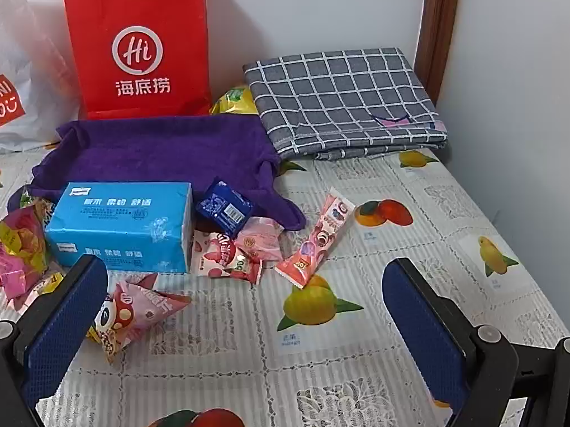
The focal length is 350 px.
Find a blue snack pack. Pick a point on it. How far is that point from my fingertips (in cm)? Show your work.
Where the fingertips would meet: at (248, 257), depth ≈ 12.9 cm
Blue snack pack: at (221, 205), depth ≈ 37.8 cm
Forward = object depth − fingertip depth = 37.8 − 12.9 = 24.9 cm
Right of the fingertips ≈ -2.7 cm
Down from the fingertips ≈ 1.0 cm
Straight-line distance = √(forward² + right² + down²) = √(24.9² + (-2.7)² + 1.0²) = 25.1 cm
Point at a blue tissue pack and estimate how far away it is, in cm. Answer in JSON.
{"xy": [137, 227], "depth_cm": 32.4}
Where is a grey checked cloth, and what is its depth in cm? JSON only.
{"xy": [336, 104], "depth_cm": 59.0}
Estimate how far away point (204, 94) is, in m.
0.58
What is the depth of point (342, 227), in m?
0.40
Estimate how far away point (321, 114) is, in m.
0.57
